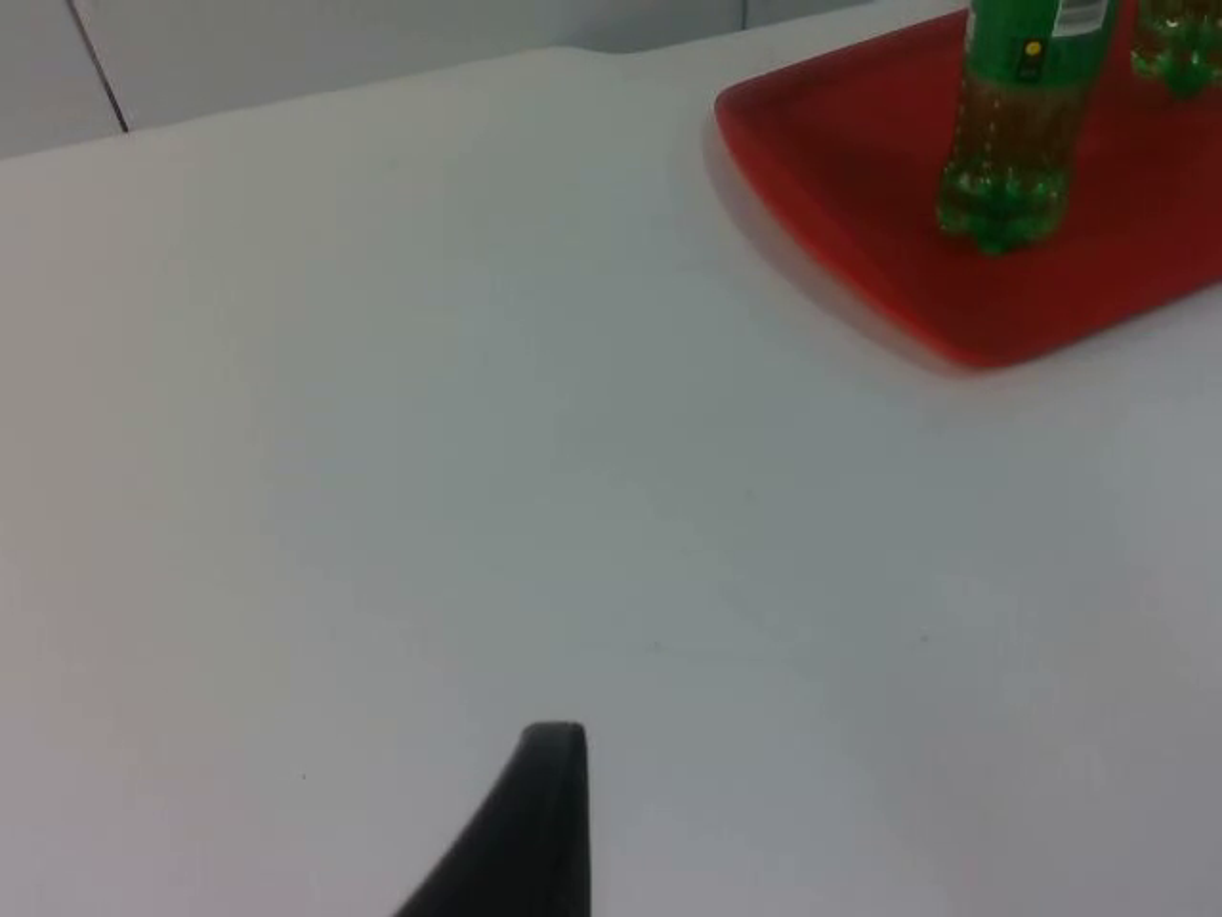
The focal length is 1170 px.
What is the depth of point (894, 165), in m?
0.635
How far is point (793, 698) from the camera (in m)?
0.436
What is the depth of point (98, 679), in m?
0.456
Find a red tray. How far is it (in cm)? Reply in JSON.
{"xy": [837, 138], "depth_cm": 65.2}
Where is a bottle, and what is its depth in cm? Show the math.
Pixel: (1033, 62)
Edges: (959, 110), (1079, 131)
Size in pixels = sqrt((1079 - 959)^2 + (131 - 110)^2) = 122 px
Physical size: about 5.4 cm
Distance from the camera = focal length * physical size / size in pixels = 1170 * 5.4 / 122 = 51.8 cm
